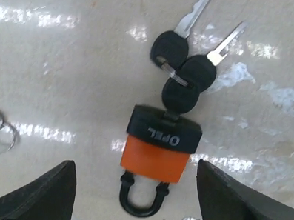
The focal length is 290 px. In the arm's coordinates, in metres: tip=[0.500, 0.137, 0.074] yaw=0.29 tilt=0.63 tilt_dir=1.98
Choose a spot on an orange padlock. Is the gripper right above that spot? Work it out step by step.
Orange padlock: pixel (154, 155)
Where the gripper would land: (141, 146)
Gap right in the image ≈ 0.009 m
Gap up in the image ≈ -0.006 m
Image right, in the arm's axes = (cos(yaw), sin(yaw)) = (cos(0.29), sin(0.29)) = (0.958, 0.286)
Image up, in the arm's axes = (-sin(yaw), cos(yaw)) = (-0.286, 0.958)
Move = gap right * image right + gap up * image up = 0.009 * (0.958, 0.286) + (-0.006) * (-0.286, 0.958) = (0.010, -0.003) m
Goal = tip + move = (0.500, 0.137) + (0.010, -0.003) = (0.510, 0.134) m
Distance to move = sqrt(0.010^2 + (-0.003)^2) = 0.010 m
Lined up (within 0.02 m)? 0.010 < 0.02, so yes
